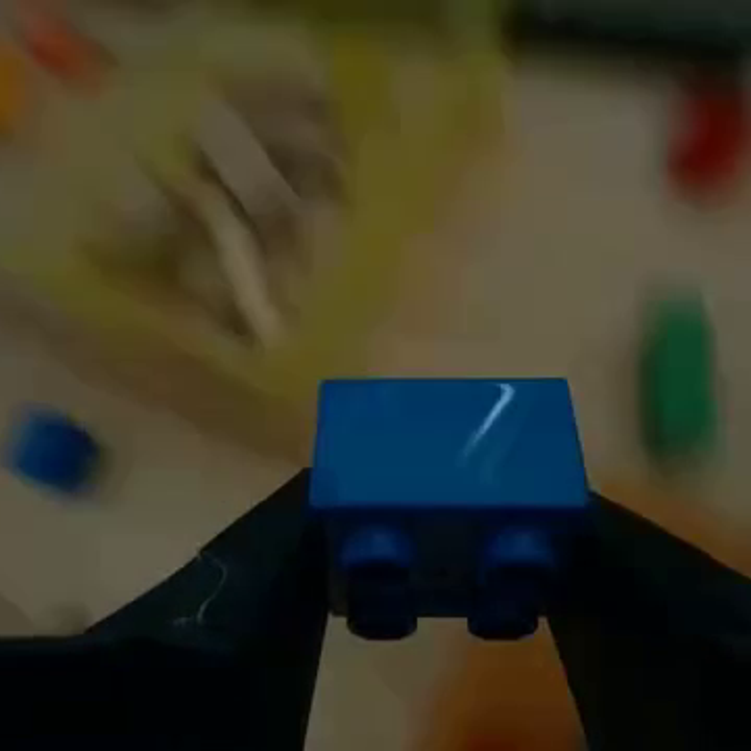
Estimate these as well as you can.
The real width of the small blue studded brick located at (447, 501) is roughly 3.3 cm.
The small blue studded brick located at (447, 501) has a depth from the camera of 8.0 cm.
